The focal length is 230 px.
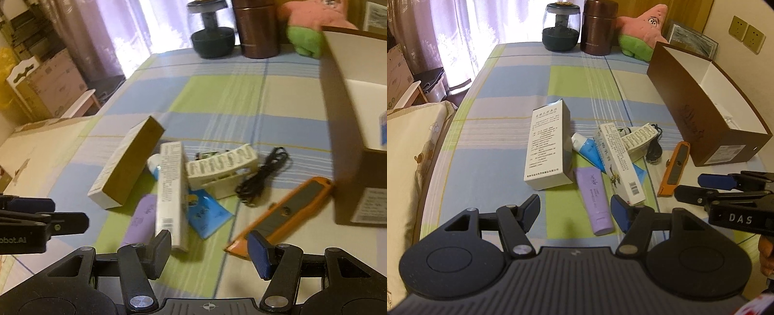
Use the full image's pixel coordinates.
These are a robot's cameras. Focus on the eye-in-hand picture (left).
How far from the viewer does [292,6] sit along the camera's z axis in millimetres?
441

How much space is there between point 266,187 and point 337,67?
17.9 cm

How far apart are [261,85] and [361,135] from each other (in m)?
0.320

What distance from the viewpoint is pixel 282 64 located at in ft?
1.577

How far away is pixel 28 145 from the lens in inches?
48.49

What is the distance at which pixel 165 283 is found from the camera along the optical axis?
0.224 metres

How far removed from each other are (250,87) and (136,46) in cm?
150.4

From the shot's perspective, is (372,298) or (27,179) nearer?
(372,298)

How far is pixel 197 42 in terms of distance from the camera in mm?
558

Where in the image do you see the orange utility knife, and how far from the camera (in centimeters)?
[286,213], 22.4 centimeters

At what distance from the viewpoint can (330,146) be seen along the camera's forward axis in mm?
284

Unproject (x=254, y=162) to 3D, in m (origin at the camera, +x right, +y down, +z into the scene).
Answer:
(0.070, 0.006, 0.262)

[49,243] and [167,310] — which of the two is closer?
[167,310]

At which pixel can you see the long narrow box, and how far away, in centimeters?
(171, 195), 24.4 centimeters

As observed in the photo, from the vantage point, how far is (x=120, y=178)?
0.289 meters

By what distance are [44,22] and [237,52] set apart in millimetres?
2111

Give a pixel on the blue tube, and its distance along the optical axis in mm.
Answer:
[206, 213], 270 mm

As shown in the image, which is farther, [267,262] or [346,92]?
[346,92]

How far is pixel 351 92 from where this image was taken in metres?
0.357

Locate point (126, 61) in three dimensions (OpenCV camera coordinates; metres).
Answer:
(-0.561, -0.807, 1.754)
